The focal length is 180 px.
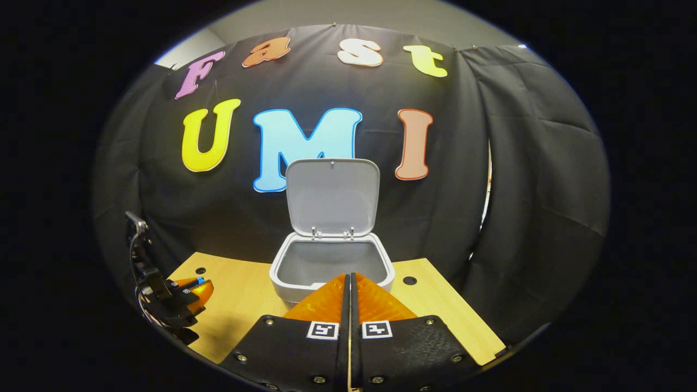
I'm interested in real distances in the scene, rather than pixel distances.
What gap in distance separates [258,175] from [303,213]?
27.5 cm

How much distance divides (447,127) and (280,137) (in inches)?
24.44

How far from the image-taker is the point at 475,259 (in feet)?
1.98

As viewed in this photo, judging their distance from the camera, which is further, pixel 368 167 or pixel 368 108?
pixel 368 108

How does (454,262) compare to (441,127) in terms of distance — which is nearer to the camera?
(441,127)

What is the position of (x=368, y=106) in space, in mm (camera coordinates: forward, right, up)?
(505, 62, 362)

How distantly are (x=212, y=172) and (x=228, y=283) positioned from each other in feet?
1.51

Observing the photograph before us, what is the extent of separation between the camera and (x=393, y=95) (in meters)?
0.50

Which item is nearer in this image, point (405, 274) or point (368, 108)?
point (368, 108)

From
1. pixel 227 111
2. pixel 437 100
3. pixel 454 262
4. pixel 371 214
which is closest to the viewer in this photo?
pixel 371 214

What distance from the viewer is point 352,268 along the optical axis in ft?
1.46

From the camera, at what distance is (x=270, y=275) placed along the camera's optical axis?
0.782ft

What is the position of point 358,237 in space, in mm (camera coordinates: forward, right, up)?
(402, 19, -96)

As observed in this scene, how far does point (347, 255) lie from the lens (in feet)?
1.37

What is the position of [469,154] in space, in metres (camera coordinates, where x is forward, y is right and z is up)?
(0.563, 0.483, 0.216)

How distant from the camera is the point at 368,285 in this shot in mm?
118

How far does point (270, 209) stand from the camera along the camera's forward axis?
1.813 ft

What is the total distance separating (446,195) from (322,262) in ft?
1.83

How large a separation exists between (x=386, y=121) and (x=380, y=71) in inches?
10.10

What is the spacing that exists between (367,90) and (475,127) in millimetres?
465

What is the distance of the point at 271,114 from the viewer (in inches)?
17.75

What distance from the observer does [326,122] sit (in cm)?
48.9

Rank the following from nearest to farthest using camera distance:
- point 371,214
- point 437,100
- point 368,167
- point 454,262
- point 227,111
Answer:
point 368,167 < point 371,214 < point 227,111 < point 437,100 < point 454,262
